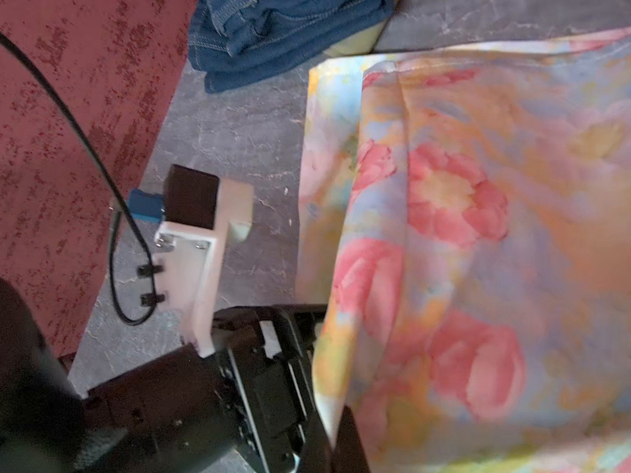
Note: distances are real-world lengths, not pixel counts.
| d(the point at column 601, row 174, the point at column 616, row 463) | 12.4 cm |
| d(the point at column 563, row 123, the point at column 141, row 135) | 50.6 cm |
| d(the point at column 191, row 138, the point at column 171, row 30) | 18.5 cm |
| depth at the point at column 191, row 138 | 40.1 cm |
